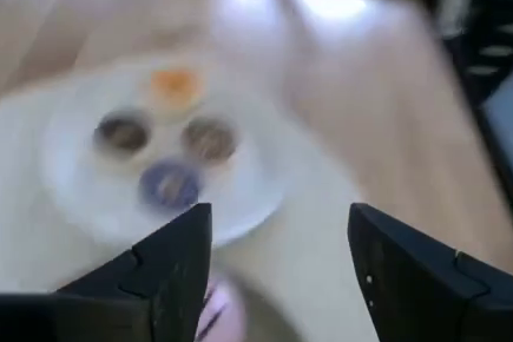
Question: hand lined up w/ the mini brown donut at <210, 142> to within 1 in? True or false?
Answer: False

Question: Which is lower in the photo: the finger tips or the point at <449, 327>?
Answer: The point at <449, 327>

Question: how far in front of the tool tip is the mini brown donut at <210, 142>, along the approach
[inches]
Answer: 7.9 in

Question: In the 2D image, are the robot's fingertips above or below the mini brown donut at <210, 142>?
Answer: Below

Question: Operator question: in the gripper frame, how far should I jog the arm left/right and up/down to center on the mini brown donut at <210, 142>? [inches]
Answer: 1.7 in to the left; 1.6 in down

